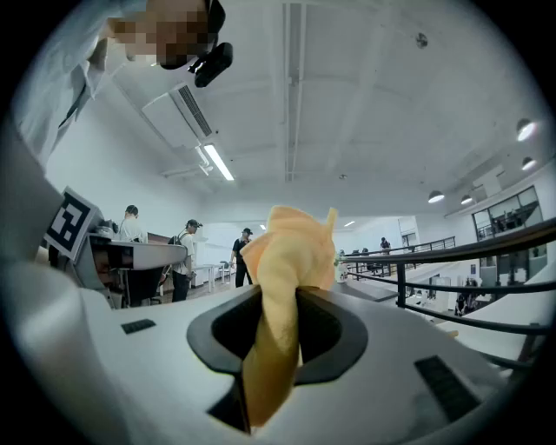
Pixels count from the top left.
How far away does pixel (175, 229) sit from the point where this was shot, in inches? approx. 115.1 in
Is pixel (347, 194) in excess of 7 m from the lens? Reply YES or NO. NO
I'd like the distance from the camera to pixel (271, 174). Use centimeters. approx. 383.7 cm
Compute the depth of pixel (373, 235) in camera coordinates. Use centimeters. approx. 515.1 cm
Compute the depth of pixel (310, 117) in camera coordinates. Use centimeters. approx. 212.4 cm
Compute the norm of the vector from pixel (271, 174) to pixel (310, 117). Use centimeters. approx. 199.9 cm
